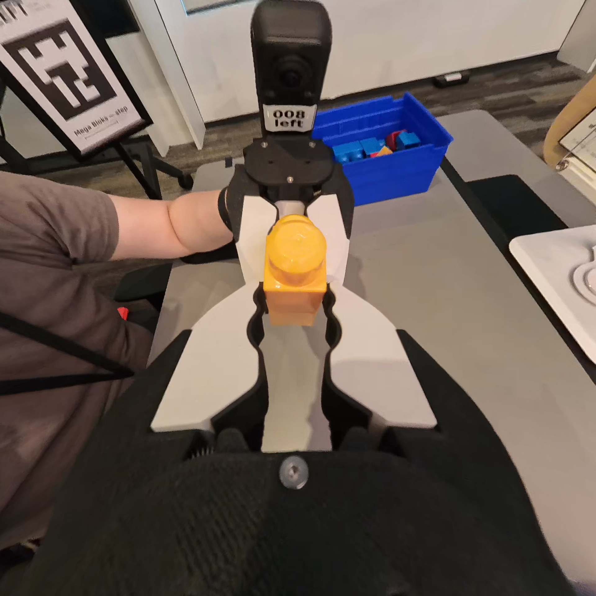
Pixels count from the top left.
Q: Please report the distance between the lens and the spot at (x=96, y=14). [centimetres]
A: Maybe 91.6 cm.
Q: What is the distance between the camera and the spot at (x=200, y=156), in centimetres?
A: The camera is 225.3 cm from the spot at (x=200, y=156).
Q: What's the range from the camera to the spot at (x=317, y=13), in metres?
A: The spot at (x=317, y=13) sits about 0.133 m away.
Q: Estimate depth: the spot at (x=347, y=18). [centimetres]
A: Approximately 201.2 cm.
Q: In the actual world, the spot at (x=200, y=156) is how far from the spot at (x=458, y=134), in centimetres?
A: 226.9 cm or so.
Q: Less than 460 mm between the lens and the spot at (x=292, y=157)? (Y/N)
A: Y
